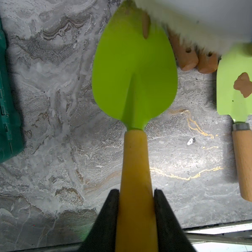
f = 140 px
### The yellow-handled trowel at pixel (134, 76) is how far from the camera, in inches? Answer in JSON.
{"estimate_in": 4.6}

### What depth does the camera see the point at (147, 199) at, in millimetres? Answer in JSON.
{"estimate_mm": 80}

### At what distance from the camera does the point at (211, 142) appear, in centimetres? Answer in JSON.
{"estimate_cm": 19.4}

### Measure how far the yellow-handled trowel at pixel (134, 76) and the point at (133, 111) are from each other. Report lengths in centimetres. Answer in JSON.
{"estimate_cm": 3.0}

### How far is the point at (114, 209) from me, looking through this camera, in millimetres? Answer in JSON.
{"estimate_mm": 75}

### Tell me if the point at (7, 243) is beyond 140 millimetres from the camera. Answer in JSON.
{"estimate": true}

